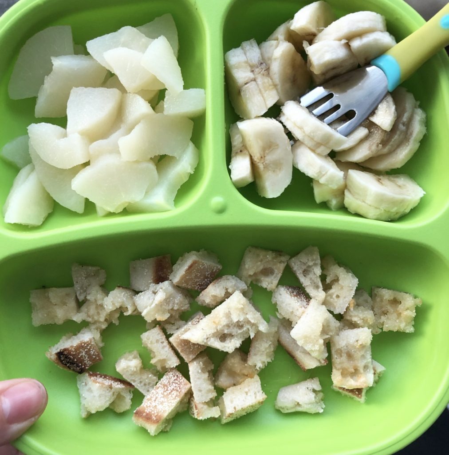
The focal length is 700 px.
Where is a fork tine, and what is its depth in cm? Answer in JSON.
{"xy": [313, 96], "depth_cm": 28.0}
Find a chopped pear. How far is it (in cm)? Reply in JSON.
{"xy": [114, 182], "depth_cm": 26.9}
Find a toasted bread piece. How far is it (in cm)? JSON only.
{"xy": [227, 324], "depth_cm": 27.5}
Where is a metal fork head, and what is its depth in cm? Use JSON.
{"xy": [348, 97], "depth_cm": 27.8}
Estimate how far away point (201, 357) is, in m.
0.282
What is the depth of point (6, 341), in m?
0.281
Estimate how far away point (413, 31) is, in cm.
27.9
